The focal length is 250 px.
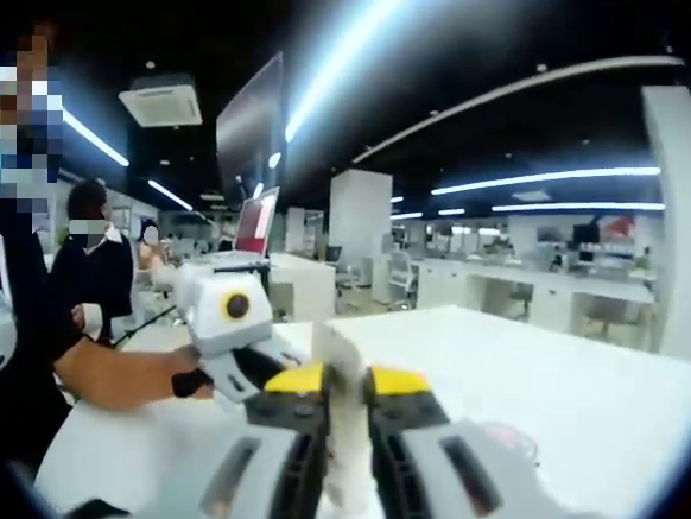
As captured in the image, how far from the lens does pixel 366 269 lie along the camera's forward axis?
172.16 inches

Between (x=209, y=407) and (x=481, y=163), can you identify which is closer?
(x=209, y=407)

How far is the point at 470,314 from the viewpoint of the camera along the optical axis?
86.8cm

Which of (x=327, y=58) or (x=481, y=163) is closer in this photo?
(x=327, y=58)

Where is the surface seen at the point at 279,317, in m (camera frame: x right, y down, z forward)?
(-0.649, 0.573, 2.348)

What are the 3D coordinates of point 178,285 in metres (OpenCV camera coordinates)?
(-0.156, 0.025, 0.195)

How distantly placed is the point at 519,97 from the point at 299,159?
416.7cm

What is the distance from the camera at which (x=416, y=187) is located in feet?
18.949

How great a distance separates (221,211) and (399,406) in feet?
20.349

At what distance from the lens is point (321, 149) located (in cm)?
432.8

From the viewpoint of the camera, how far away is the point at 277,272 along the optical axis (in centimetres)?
214.3

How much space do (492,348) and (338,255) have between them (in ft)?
13.701

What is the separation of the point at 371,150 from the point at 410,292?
8.523 feet

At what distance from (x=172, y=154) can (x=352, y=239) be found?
4062mm

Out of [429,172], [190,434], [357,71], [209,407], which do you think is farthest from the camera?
[429,172]

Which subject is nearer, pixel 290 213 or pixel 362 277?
pixel 362 277

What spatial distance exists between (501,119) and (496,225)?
300.7 cm

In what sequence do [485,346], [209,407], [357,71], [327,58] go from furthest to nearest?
[357,71] → [327,58] → [485,346] → [209,407]

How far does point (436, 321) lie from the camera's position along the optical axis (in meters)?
0.796

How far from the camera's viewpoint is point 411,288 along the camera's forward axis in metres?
3.451

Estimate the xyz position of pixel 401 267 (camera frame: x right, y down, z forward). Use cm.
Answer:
(83.4, 12.3, 362.4)

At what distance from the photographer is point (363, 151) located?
4.367 meters

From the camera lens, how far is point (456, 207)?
5439 mm
